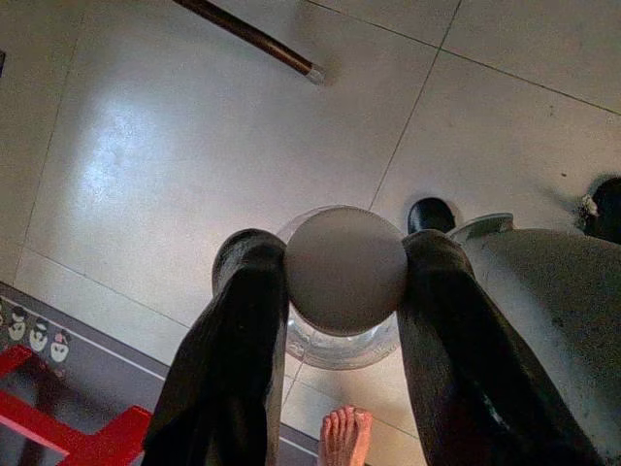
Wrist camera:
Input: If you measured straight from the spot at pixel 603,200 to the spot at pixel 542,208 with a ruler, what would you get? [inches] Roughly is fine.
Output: Close to 3 inches.
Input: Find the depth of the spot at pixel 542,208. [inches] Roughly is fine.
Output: Close to 23 inches.
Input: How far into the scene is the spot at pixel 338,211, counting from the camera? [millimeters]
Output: I'd estimate 97 millimeters.
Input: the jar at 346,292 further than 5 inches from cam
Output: No
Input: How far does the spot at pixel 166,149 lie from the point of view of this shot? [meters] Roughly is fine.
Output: About 0.70 meters from the camera.
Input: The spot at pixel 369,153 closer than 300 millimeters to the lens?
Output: No
